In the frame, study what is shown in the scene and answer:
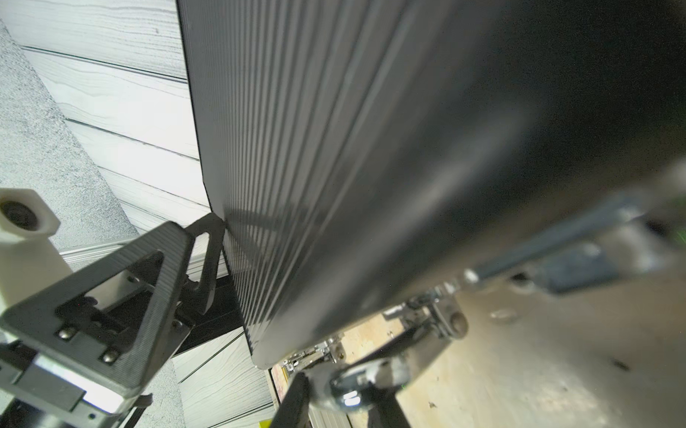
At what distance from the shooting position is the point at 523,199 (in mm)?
41

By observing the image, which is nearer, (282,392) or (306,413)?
(306,413)

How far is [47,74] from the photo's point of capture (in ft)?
1.353

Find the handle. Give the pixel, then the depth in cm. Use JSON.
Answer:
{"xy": [358, 380], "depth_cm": 6.9}

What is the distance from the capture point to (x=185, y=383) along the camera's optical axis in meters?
0.659

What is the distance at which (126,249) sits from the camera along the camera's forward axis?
4.73 inches

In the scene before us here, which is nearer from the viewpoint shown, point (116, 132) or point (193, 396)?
point (116, 132)

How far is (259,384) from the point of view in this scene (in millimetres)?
711

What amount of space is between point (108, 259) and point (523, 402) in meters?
0.179

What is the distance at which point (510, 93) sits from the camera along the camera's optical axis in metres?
0.038

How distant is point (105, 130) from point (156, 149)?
0.088 m

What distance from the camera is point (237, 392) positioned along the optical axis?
68.6 centimetres

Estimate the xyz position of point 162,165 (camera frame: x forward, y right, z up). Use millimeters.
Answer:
(616, -443, 109)

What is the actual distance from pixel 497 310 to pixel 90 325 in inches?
7.15

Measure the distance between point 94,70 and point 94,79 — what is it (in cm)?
1.7

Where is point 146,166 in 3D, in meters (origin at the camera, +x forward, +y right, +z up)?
(0.603, -0.472, 0.106)

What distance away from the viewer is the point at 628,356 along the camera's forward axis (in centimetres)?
5.5

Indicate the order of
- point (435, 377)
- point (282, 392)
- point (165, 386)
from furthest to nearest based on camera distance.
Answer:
point (165, 386), point (282, 392), point (435, 377)
